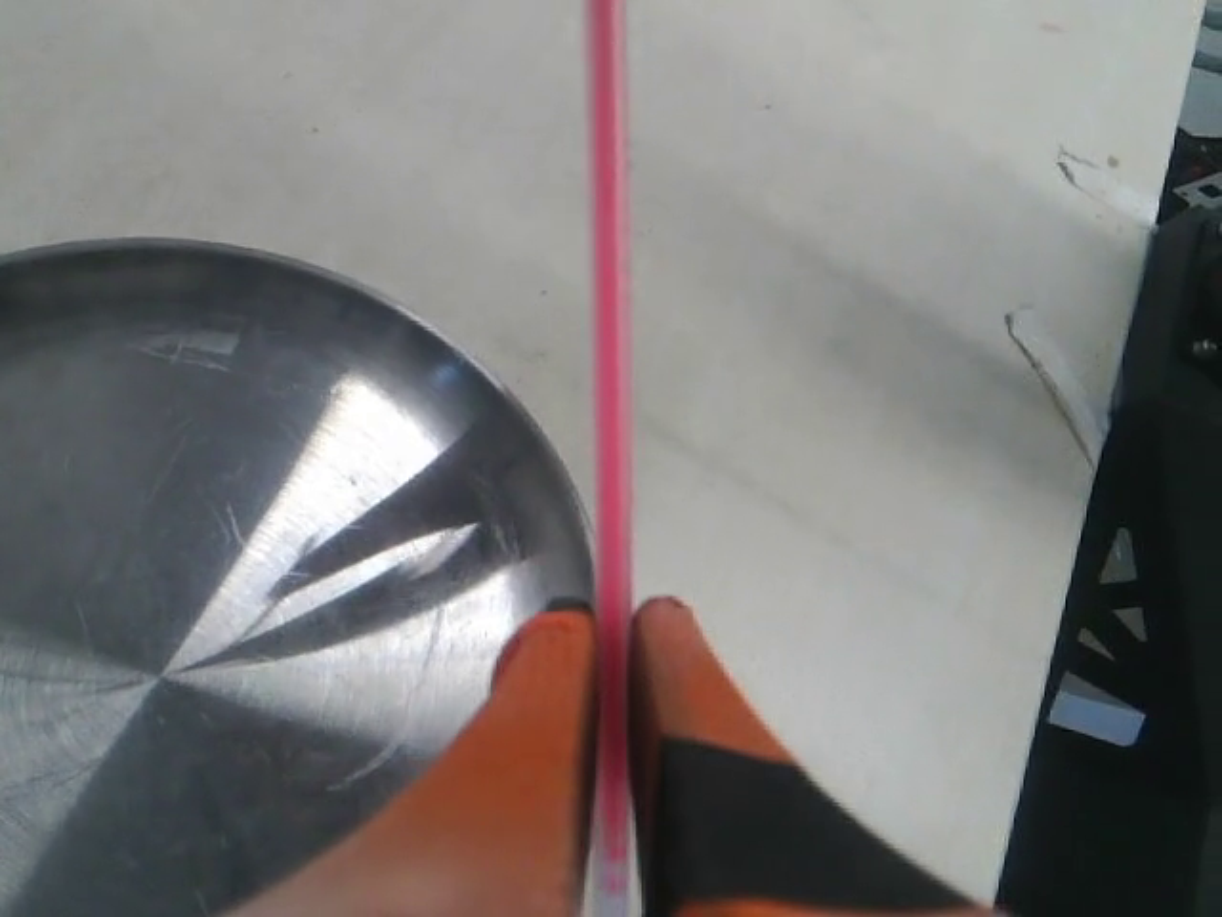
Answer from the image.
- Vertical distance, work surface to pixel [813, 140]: 0.0 in.
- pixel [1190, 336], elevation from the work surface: 1.1 in.
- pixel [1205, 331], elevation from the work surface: 1.2 in.
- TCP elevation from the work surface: 7.1 in.
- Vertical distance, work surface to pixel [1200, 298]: 1.2 in.
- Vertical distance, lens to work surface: 11.7 in.
